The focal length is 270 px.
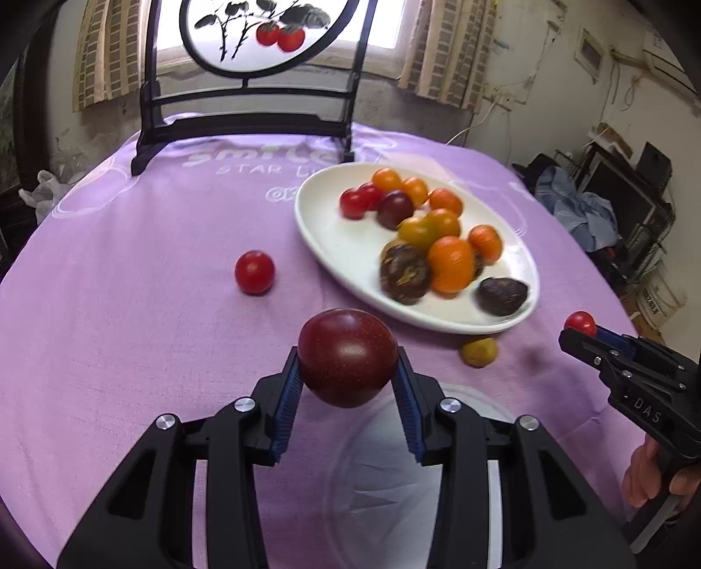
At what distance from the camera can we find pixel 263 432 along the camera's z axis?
0.228ft

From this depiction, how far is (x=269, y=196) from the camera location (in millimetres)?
283

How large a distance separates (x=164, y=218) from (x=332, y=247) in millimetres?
181

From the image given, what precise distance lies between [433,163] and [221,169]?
1.148ft

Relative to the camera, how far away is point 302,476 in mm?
118

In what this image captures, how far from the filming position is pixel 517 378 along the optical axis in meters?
0.180

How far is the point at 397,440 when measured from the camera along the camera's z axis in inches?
5.52

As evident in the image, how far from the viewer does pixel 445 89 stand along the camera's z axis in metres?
0.688

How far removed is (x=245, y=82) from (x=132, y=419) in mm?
445

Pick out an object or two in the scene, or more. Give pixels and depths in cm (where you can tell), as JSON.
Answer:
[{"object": "black framed painted screen", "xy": [245, 126], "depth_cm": 35.9}, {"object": "small yellowish fruit", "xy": [479, 351], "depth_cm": 17.4}, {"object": "loose red tomato", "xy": [254, 272], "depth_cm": 18.1}, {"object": "dark red plum", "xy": [348, 357], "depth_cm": 9.5}, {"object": "white oval plate", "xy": [333, 245], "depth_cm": 23.2}, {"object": "clear glass dish", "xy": [394, 490]}]

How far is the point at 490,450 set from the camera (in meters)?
0.062

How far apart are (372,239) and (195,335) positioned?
176 mm

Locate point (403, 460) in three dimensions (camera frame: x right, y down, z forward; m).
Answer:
(0.033, 0.101, 0.132)

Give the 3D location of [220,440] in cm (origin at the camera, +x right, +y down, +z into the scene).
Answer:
(-3.5, 4.3, 6.1)

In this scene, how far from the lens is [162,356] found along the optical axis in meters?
0.144

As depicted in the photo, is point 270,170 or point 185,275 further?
point 270,170

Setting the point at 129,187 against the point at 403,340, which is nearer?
the point at 403,340

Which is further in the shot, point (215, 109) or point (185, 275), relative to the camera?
point (215, 109)
